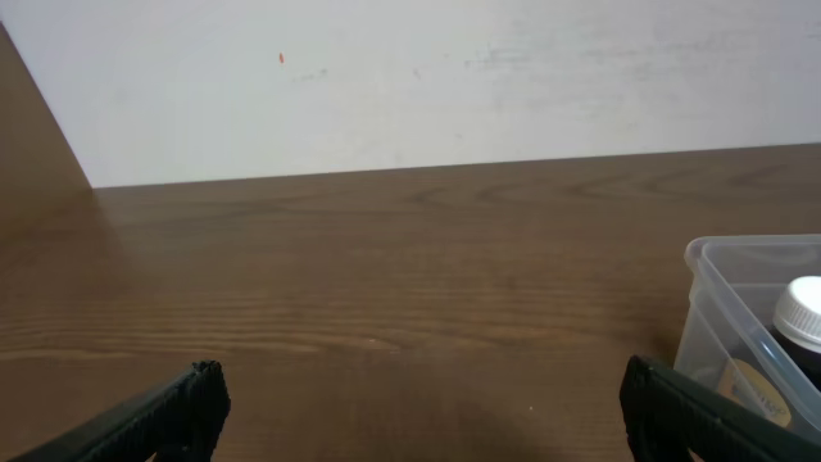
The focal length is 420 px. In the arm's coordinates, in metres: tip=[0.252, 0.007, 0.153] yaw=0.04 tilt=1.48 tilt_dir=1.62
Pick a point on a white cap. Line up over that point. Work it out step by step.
White cap: pixel (797, 320)
Going straight down, the gripper lands: below the image
Offset right in the image: about 0.163 m
Offset up in the image: about 0.070 m
Image right, in the arm's axes = (cos(yaw), sin(yaw)) = (cos(0.04), sin(0.04)) = (0.999, 0.040)
Image up, in the arm's axes = (-sin(yaw), cos(yaw)) = (-0.040, 0.999)
Move = offset right * image right + offset up * image up = 0.163 * (0.999, 0.040) + 0.070 * (-0.040, 0.999) = (0.160, 0.076) m
New position = tip + move = (0.252, 0.007) + (0.160, 0.076) = (0.412, 0.083) m
Distance to move = sqrt(0.160^2 + 0.076^2) = 0.177 m
Lined up before moving (within 0.02 m)? 0.177 >= 0.02, so no
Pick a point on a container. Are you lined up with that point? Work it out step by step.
Container: pixel (731, 357)
Going straight down, the gripper lands: below the image
Offset right in the image: about 0.156 m
Offset up in the image: about 0.083 m
Image right, in the arm's axes = (cos(yaw), sin(yaw)) = (cos(0.04), sin(0.04)) = (0.999, 0.040)
Image up, in the arm's axes = (-sin(yaw), cos(yaw)) = (-0.040, 0.999)
Move = offset right * image right + offset up * image up = 0.156 * (0.999, 0.040) + 0.083 * (-0.040, 0.999) = (0.153, 0.089) m
New position = tip + move = (0.252, 0.007) + (0.153, 0.089) = (0.405, 0.096) m
Distance to move = sqrt(0.153^2 + 0.089^2) = 0.177 m
Lined up (within 0.02 m)? 0.177 >= 0.02, so no
